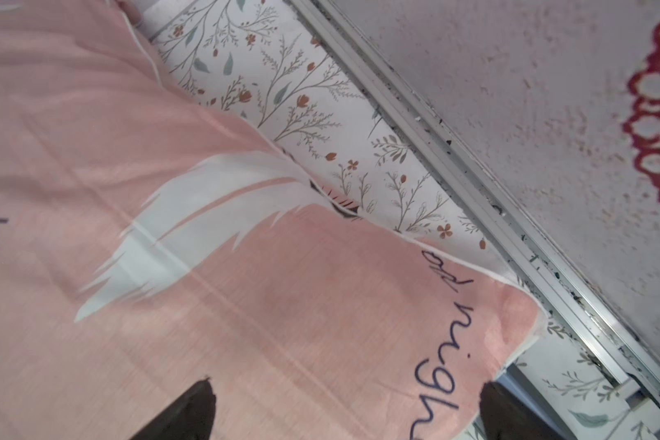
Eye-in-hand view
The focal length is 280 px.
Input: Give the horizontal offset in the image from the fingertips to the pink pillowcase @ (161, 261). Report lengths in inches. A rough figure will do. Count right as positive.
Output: -4
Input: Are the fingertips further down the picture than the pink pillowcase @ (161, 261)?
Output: yes
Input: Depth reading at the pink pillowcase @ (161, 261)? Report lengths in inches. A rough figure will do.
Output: 6
